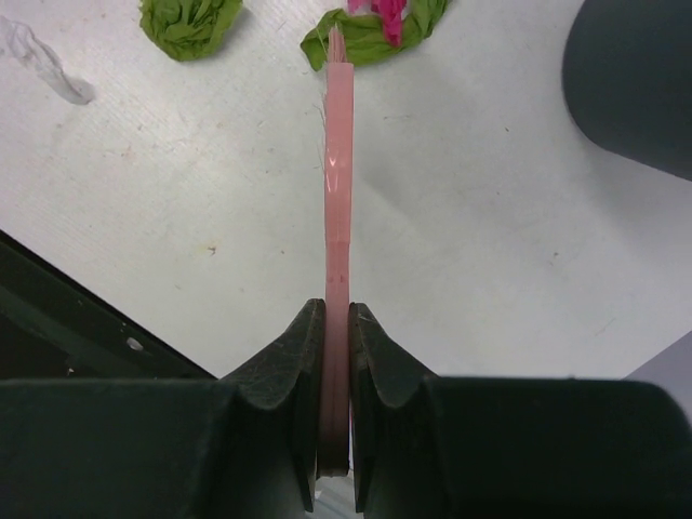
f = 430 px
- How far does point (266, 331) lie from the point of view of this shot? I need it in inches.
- 16.1 in
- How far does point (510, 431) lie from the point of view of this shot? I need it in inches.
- 1.2 in
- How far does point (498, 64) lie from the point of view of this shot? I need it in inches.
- 12.9 in
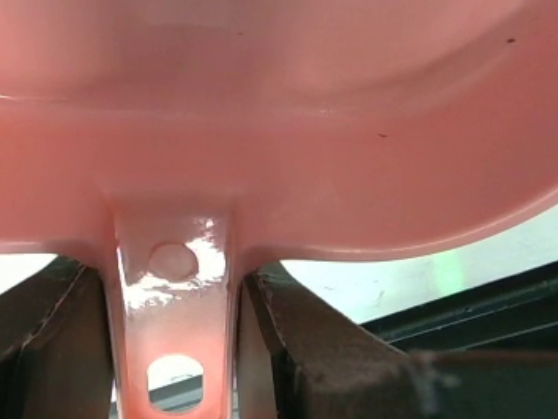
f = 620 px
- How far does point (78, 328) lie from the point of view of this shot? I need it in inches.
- 3.5 in
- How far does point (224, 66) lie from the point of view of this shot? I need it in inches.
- 4.4 in
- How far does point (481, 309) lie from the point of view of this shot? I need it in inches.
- 9.2 in
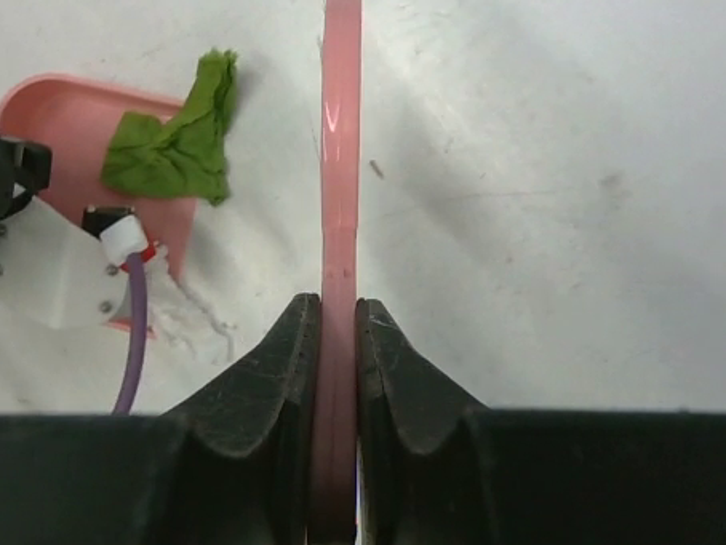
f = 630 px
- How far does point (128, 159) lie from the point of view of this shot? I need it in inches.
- 14.6 in
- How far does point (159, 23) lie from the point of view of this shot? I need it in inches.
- 14.6 in
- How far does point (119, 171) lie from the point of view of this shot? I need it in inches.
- 14.8 in
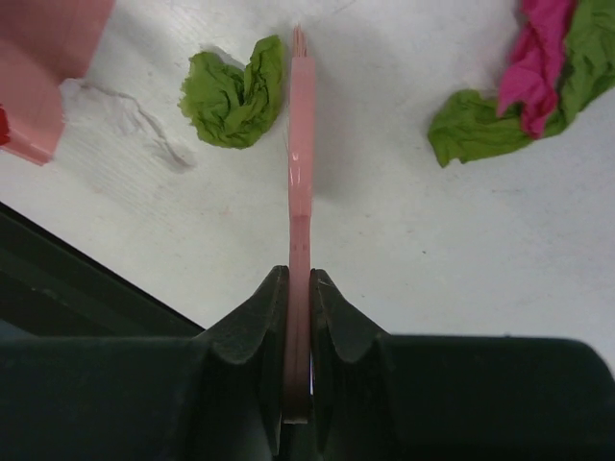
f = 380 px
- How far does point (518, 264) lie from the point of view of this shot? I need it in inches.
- 12.7 in
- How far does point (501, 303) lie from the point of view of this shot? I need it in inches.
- 13.9 in
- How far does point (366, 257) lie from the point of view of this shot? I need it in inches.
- 12.8 in
